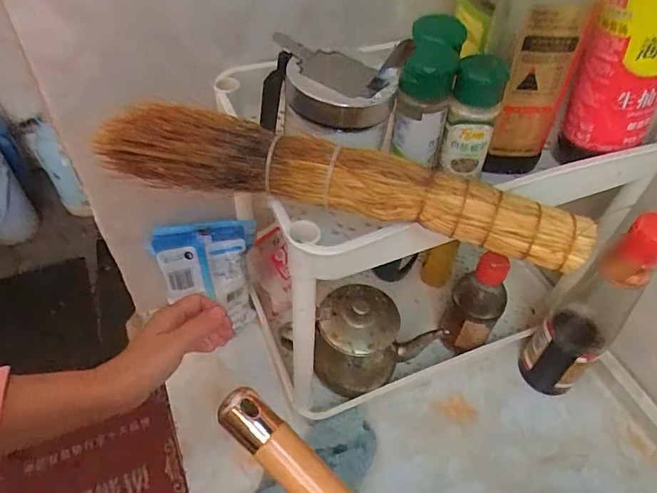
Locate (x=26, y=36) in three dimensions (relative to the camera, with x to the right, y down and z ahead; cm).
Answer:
(-21.7, -15.1, 34.9)

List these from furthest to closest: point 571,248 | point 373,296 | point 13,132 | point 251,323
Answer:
point 13,132, point 251,323, point 373,296, point 571,248

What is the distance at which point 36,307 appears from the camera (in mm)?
1518

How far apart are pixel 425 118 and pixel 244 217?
231 millimetres

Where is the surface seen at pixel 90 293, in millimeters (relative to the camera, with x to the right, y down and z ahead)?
(-746, 146, 1527)

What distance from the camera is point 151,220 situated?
47.7 centimetres

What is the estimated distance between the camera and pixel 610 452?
0.523m

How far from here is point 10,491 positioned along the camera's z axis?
107.4 cm

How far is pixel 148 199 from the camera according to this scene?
0.452 m

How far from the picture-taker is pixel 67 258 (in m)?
1.628

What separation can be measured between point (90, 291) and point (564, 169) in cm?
151.1

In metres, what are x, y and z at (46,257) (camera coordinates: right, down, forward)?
(-0.955, 0.037, 1.650)

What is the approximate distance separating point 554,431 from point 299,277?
387mm

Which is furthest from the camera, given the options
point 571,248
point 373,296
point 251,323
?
point 251,323

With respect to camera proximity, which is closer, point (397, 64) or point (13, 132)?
point (397, 64)

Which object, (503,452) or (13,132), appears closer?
(503,452)

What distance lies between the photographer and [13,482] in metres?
1.086

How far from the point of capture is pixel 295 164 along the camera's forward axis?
0.296 metres

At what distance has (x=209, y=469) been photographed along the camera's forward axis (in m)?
0.494

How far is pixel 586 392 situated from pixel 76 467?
1105 mm

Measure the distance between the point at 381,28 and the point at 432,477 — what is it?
0.473 m

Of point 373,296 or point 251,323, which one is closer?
point 373,296

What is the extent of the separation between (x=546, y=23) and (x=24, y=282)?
1.655m
